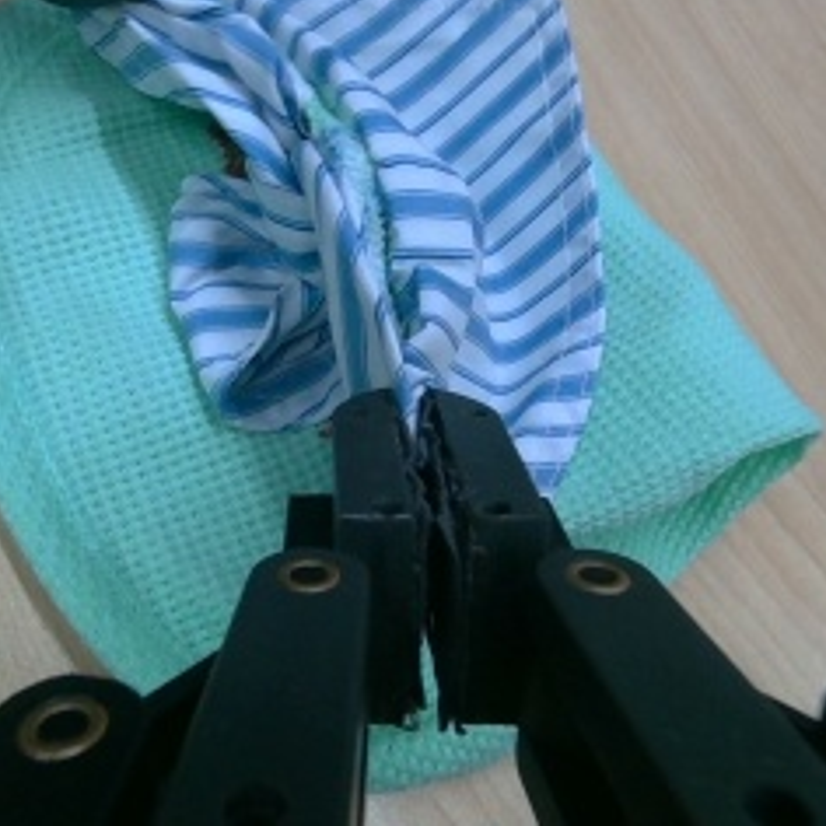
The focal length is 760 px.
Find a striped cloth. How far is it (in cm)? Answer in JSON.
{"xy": [386, 264], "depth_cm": 11.7}
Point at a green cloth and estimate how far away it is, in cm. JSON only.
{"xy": [138, 491], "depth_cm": 12.6}
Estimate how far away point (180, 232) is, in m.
0.137
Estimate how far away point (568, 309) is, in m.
0.141
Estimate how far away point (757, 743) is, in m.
0.052
